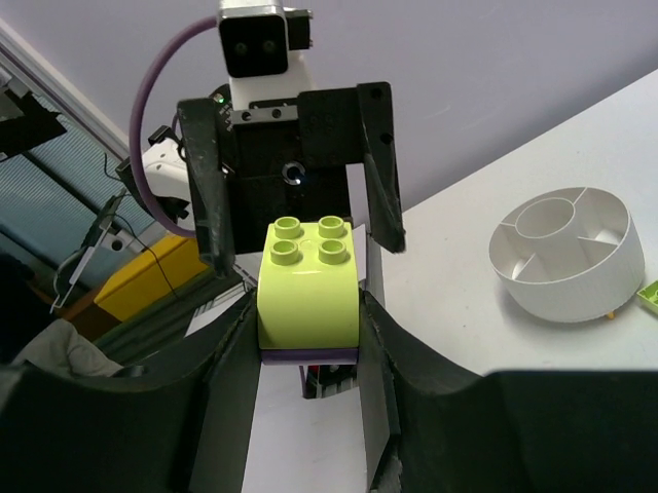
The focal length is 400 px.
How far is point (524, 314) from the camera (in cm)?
51.3
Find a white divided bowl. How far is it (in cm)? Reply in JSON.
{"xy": [565, 254], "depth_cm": 43.1}
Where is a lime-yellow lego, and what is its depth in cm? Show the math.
Location: (309, 277)
Edge pixels: (258, 282), (357, 282)
Apparent span = 357 − 258 = 99 px
Physical span ≈ 3.2 cm
Distance from the camera = focal length × physical span ÷ apparent span = 400 × 3.2 ÷ 99 = 12.9 cm
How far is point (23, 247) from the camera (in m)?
3.65
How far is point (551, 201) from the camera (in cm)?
45.4
